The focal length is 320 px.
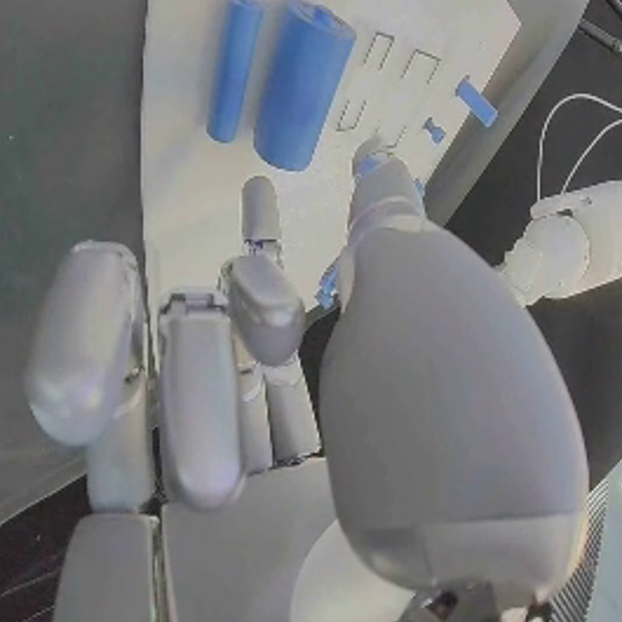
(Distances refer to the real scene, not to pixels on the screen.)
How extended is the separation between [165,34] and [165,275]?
12.3 cm

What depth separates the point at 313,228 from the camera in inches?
11.04

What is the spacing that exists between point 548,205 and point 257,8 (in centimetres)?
44.4

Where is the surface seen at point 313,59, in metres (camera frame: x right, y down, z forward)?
(0.000, -0.083, 0.115)

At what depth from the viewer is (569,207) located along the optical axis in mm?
339

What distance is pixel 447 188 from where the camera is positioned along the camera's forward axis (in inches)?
21.39

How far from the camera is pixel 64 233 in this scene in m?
0.121

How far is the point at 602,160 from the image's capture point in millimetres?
506

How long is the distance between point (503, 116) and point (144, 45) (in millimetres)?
602

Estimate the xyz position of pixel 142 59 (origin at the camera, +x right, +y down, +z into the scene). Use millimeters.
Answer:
(-65, -74, 96)

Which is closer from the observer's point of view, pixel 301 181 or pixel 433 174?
pixel 301 181

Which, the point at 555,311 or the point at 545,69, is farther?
the point at 555,311

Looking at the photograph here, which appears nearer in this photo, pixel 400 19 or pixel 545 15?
pixel 400 19

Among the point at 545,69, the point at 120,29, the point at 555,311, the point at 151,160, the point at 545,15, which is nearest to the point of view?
the point at 120,29

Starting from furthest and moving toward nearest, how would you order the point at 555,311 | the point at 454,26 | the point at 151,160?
the point at 555,311
the point at 454,26
the point at 151,160

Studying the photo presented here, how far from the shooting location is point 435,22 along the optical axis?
6.93 inches

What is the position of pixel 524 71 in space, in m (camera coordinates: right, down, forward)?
(0.341, -0.301, 0.377)

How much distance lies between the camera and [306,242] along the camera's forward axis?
0.962ft

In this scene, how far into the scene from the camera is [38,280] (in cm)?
12.4

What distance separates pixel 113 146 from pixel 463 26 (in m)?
0.261

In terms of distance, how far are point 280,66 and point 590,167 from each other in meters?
0.794

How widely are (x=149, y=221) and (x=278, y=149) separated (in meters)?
0.074

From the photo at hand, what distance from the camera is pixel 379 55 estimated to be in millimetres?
161
